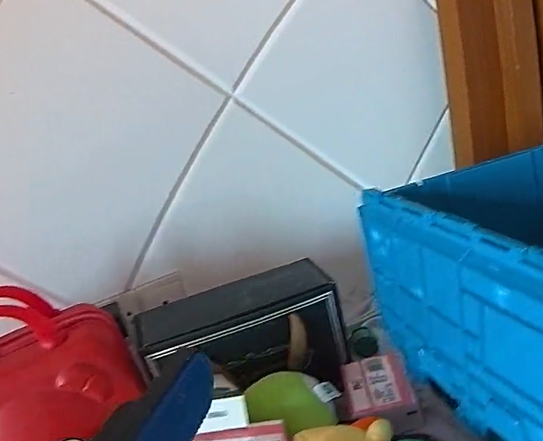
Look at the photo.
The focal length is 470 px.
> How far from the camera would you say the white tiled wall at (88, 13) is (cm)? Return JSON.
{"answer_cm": 62.5}
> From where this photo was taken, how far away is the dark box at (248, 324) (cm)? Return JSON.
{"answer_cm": 57.6}
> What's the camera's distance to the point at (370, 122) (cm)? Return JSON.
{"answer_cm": 86.6}
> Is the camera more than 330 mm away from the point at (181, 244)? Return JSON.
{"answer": true}
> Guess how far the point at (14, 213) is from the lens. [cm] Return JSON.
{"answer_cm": 64.3}
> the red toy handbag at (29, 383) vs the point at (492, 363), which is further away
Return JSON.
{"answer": "red toy handbag at (29, 383)"}
